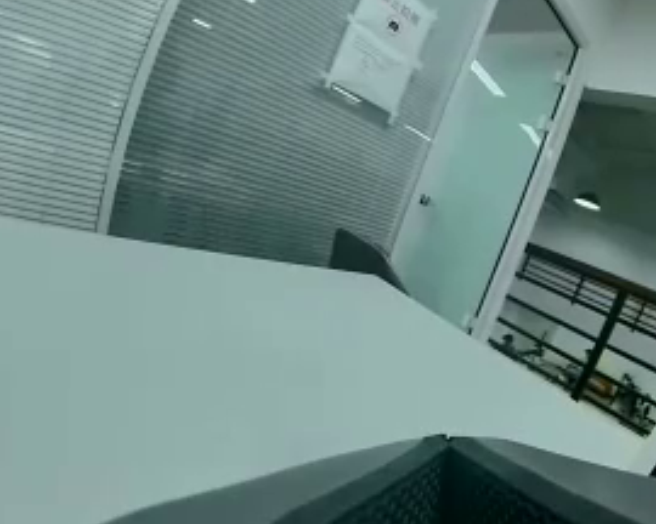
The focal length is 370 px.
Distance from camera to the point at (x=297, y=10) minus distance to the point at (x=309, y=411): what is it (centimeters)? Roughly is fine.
78 centimetres farther.
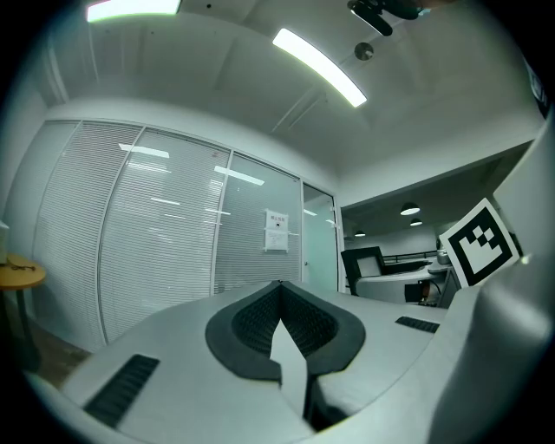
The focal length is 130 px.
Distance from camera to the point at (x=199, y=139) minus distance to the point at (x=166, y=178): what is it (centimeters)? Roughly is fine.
22 centimetres farther.
